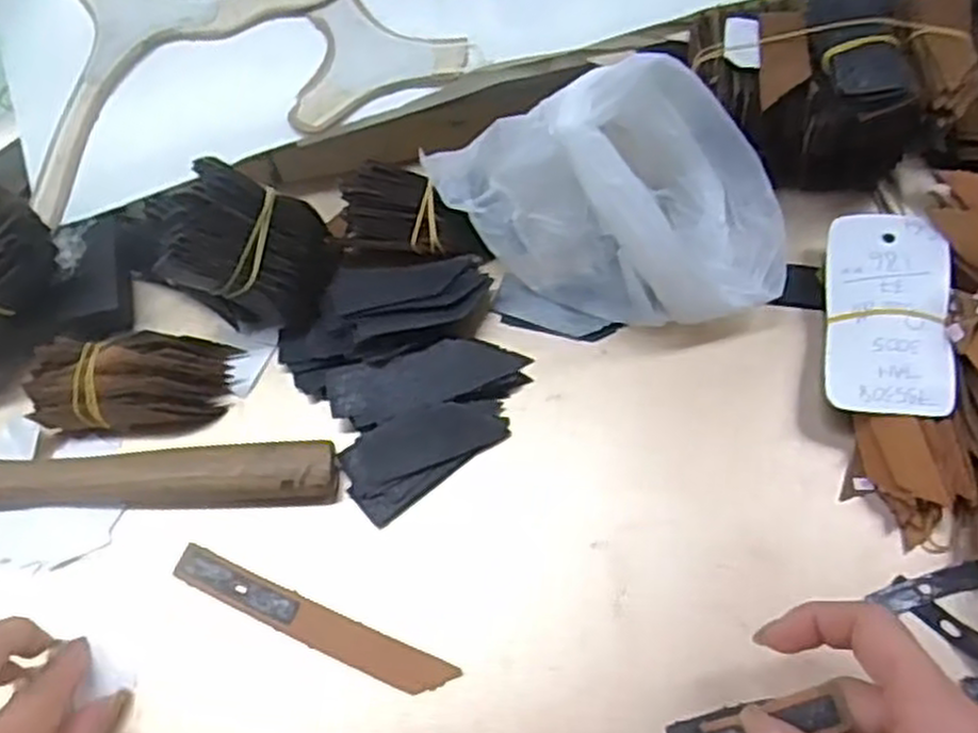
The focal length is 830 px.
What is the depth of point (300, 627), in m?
0.339
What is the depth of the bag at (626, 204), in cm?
37.4
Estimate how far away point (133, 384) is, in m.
0.363
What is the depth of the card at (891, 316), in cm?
37.7
